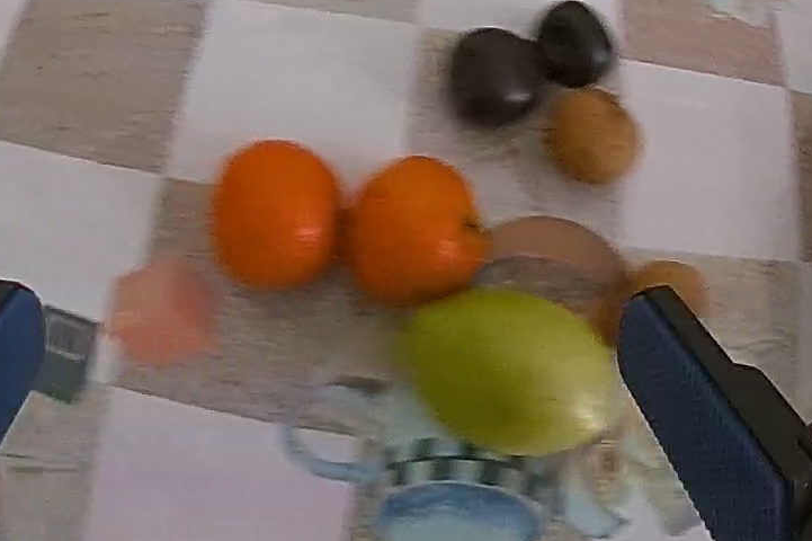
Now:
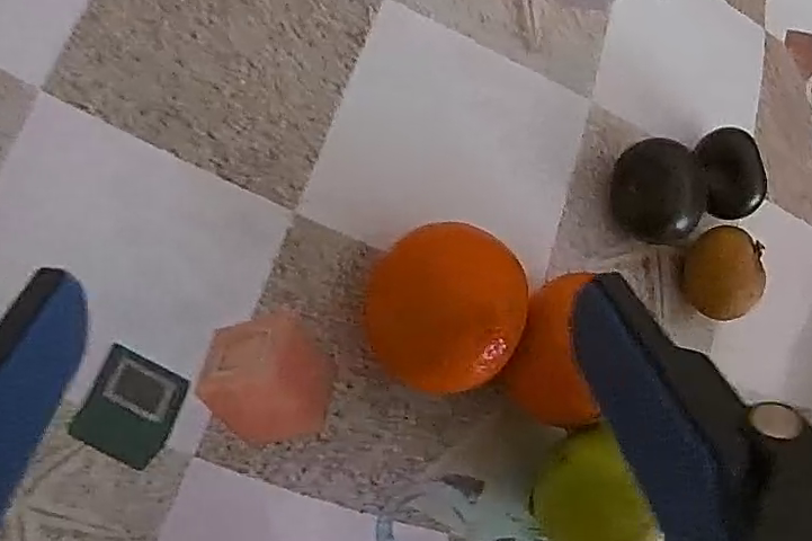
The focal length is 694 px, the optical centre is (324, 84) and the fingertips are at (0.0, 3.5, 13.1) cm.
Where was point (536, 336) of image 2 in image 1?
[368, 223]
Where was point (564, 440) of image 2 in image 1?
[413, 313]
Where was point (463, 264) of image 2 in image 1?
[267, 173]
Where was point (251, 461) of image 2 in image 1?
[160, 384]
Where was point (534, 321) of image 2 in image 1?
[361, 209]
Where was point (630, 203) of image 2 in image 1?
[461, 96]
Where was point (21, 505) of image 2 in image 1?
out of view
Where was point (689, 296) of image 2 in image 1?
[570, 173]
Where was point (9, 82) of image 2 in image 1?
out of view
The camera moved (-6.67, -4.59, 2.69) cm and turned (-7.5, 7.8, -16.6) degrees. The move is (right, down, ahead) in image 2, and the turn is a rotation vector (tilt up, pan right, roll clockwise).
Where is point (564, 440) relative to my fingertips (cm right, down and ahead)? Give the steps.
In image 1: (413, 313)
Lens distortion: too large to triangulate
Depth by eye ~ 13.3 cm
Right of the camera ~ 5.3 cm
Down from the camera ~ 7.9 cm
From the fingertips = (right, down, depth) - fingertips = (5.3, 7.9, 13.3) - (0.0, 3.5, 13.1) = (5.3, 4.4, 0.2) cm
Between the fingers? no
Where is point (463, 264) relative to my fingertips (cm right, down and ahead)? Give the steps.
In image 1: (267, 173)
Lens distortion: small
Without the rotation = (267, 173) rotated by (7.5, -7.8, 16.6) degrees = (162, 50)
Parallax in x = 162 - 463 = -301 px
Pixels from centre = 162 - 324 = -162 px
Depth = (focal length * move right - pixels from centre * move ahead) / parallax = (694 * (-6.67) - (-162) * 2.69) / (-301) = (-4628.98 - (-435.78)) / (-301) = -4193.2 / (-301) = 13.9 cm
Right of the camera = (x - centre x) * depth / focal length = (463 - 324) * 13.9 / 694 = 2.8 cm
Down from the camera = (y - centre y) * depth / focal length = (264 - 84) * 13.9 / 694 = 3.6 cm
From the fingertips = (right, down, depth) - fingertips = (2.8, 3.6, 13.9) - (0.0, 3.5, 13.1) = (2.8, 0.1, 0.8) cm
Between the fingers? maybe
